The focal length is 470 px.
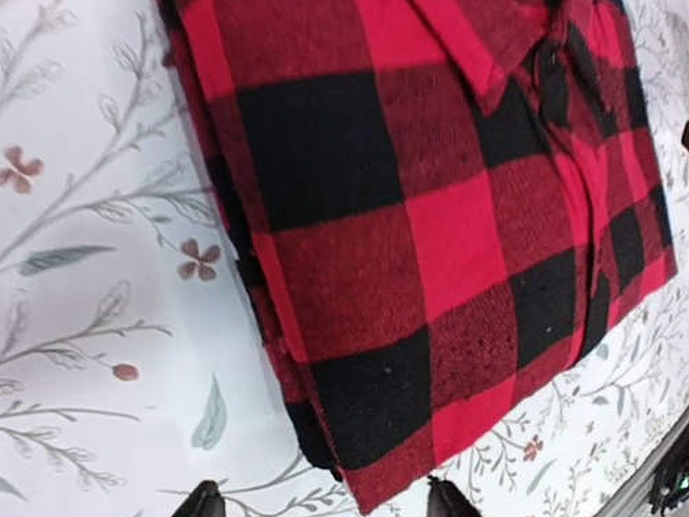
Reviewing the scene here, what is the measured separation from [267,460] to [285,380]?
0.038 m

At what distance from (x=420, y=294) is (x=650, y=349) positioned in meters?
0.301

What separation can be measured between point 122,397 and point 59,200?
6.3 centimetres

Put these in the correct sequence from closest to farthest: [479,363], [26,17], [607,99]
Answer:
[26,17], [479,363], [607,99]

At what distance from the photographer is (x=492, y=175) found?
0.478 ft

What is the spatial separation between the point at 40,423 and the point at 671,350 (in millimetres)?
462

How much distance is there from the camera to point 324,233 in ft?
0.390

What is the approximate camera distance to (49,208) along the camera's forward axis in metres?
0.115

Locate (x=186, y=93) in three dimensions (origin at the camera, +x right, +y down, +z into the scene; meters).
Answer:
(-0.048, -0.051, 0.132)

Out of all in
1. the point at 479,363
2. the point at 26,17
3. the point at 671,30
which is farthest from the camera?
the point at 671,30

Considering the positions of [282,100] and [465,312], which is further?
[465,312]

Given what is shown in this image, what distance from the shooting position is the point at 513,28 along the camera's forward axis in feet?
0.489

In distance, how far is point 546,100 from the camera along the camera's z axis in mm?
169

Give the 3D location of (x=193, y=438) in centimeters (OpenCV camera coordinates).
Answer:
(-5.0, 6.0, 14.2)

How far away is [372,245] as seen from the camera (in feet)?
0.405

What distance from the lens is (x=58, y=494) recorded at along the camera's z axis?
11.8cm

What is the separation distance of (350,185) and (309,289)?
0.029 m

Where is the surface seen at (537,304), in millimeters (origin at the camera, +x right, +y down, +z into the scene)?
(71, 17, 161)

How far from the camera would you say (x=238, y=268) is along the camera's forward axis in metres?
0.145

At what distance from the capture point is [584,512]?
0.971 ft

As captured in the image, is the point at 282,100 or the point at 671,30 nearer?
the point at 282,100

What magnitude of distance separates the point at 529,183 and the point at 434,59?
0.186 feet

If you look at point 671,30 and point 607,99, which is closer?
point 607,99
